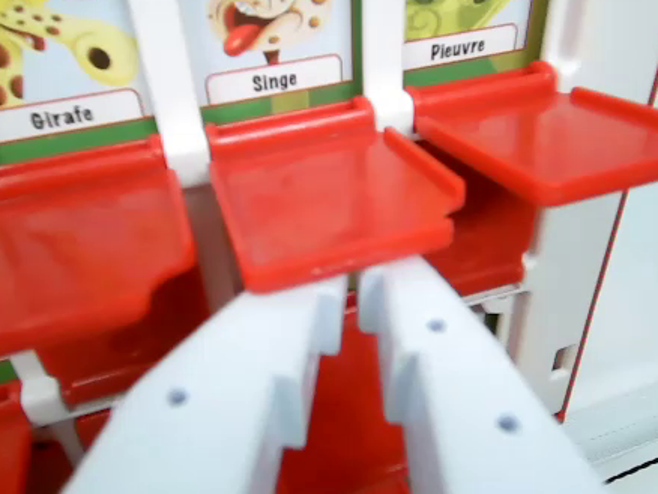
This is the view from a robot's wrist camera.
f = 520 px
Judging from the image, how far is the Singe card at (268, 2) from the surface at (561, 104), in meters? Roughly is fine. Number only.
0.05

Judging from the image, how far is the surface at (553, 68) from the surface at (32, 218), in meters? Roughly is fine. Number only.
0.08

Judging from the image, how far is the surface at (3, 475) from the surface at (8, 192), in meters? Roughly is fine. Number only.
0.04

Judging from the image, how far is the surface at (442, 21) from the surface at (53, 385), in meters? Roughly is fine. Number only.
0.09

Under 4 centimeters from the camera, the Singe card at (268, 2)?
no

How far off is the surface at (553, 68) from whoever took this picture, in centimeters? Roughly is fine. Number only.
8

